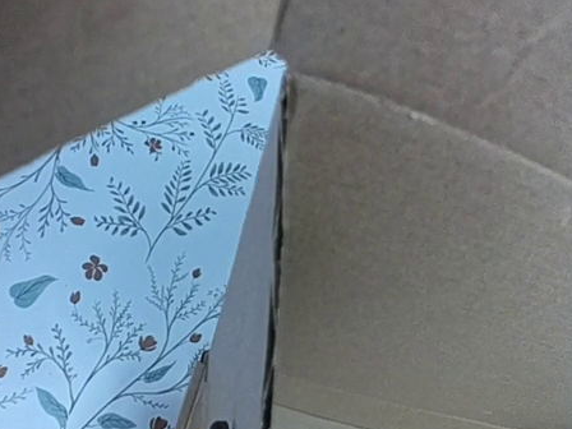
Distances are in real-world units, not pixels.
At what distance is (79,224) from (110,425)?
0.136 metres

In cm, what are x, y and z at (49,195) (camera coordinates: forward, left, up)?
(27.3, 16.5, 1.3)

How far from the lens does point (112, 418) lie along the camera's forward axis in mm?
229

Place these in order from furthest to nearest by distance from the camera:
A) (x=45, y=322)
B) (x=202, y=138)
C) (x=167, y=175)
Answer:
(x=202, y=138), (x=167, y=175), (x=45, y=322)

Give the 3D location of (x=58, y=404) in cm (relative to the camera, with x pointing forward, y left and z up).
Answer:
(21.9, 13.5, -11.5)

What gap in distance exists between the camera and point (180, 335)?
26.7cm

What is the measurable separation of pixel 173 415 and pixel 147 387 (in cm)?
2.4

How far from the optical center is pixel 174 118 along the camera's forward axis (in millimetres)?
338

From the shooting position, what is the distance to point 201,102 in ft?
1.164

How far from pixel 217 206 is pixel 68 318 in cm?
13.4

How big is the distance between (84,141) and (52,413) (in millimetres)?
196

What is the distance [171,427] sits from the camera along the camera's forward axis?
0.239 metres

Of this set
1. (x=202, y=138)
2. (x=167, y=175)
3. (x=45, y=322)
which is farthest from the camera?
(x=202, y=138)

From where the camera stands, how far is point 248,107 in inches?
14.54

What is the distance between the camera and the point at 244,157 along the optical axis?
0.346 metres

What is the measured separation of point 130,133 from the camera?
0.318 meters

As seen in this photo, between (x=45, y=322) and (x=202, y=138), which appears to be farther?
(x=202, y=138)

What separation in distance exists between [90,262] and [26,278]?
0.147 feet

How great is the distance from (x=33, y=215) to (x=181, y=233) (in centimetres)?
10.6

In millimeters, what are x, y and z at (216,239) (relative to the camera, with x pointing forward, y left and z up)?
(305, 49, -18)

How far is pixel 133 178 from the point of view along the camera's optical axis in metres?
0.302

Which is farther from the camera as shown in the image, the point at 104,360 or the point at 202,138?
the point at 202,138
